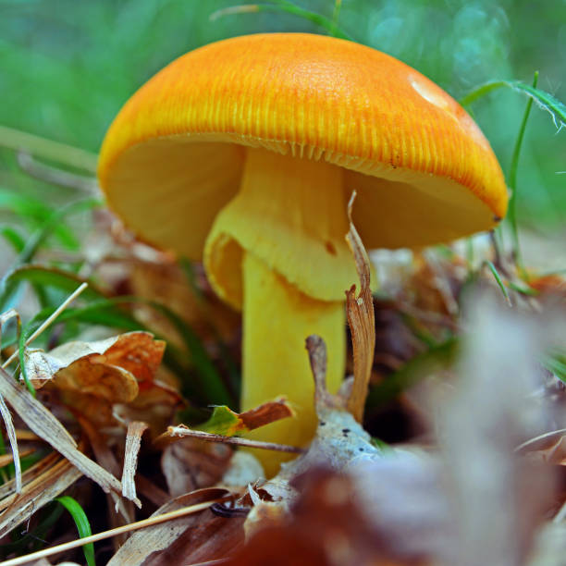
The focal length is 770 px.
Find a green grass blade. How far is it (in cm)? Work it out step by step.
Position in the image: (121, 321)
Edges: (14, 271), (232, 397)
Span in the image = √((232 - 14)² + (397 - 271)²) = 252 px
Real span ≈ 6.8 cm
Depth = focal length × real span / span in the image = 770 × 6.8 / 252 = 20.8 cm
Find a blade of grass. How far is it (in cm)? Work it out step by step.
Position in the image: (514, 186)
Edges: (522, 276), (536, 71)
Span in the image = √((536 - 522)² + (276 - 71)²) = 205 px
Real span ≈ 5.6 cm
Depth = focal length × real span / span in the image = 770 × 5.6 / 205 = 21.0 cm
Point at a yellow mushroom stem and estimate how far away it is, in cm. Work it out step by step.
Position in the image: (285, 282)
Edges: (276, 468), (279, 154)
Span in the image = √((279 - 276)² + (468 - 154)²) = 314 px
Real span ≈ 7.9 cm
Depth = focal length × real span / span in the image = 770 × 7.9 / 314 = 19.4 cm
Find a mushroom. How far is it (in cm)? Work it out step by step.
Position in the image: (291, 189)
Edges: (117, 211), (495, 159)
Span in the image = √((495 - 117)² + (211 - 159)²) = 382 px
Real span ≈ 9.3 cm
Depth = focal length × real span / span in the image = 770 × 9.3 / 382 = 18.7 cm
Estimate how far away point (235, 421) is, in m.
0.16
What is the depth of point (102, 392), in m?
0.17
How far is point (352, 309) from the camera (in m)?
0.16
